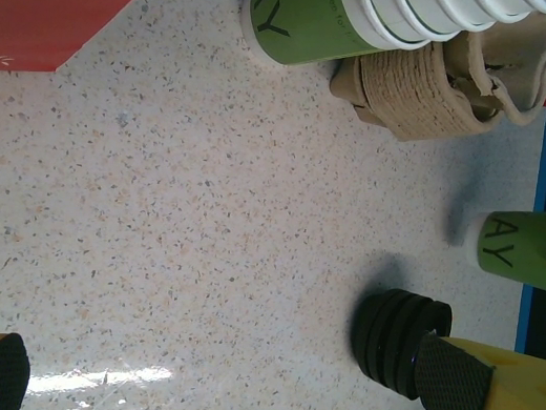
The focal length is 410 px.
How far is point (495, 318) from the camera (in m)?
0.56
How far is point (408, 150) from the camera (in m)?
0.42
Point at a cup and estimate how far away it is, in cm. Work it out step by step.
Pixel: (508, 244)
Edges: (508, 211), (508, 278)
Size in pixels = 278 − 211 = 67 px
Actual size ≈ 6.6 cm
Distance = focal length × actual size / size in pixels = 410 × 6.6 / 67 = 40.4 cm
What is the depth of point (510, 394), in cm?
6.5
